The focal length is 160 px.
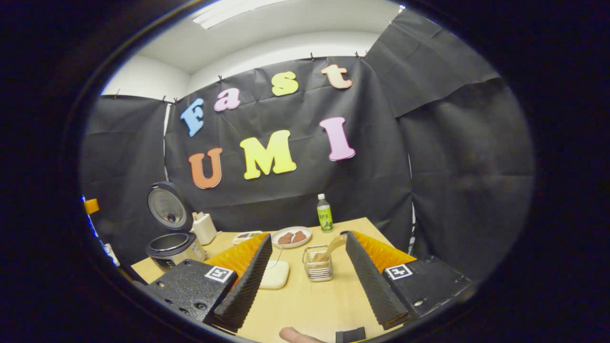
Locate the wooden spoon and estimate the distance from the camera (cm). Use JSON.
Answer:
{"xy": [332, 246], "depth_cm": 30.9}

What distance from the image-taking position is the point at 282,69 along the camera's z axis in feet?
2.917

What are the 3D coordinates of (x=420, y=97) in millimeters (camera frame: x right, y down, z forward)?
(617, -467, 548)

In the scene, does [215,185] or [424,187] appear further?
[215,185]

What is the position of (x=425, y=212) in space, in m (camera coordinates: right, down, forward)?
(0.744, 0.268, 0.703)

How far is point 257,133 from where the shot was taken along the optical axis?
3.045 ft

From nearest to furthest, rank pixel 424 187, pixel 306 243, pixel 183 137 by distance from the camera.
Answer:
pixel 306 243 → pixel 424 187 → pixel 183 137

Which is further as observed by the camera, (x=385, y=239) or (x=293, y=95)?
(x=293, y=95)

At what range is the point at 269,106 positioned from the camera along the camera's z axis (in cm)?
91.3

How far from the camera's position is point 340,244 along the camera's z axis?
0.296 meters

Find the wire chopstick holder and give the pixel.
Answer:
(317,264)

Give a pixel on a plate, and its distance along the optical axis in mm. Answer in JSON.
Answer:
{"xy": [291, 237], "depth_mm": 657}

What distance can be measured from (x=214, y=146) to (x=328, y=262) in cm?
103.2

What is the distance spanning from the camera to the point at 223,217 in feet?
3.018

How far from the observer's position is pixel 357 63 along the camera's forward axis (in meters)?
0.833

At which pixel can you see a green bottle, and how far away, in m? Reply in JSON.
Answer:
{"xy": [325, 219], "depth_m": 0.669}

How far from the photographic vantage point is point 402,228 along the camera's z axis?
0.878 metres

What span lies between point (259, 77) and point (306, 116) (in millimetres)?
538

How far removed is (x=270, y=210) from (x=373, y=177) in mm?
684

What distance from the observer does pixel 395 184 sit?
859 mm

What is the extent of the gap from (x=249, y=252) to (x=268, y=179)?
0.849 meters
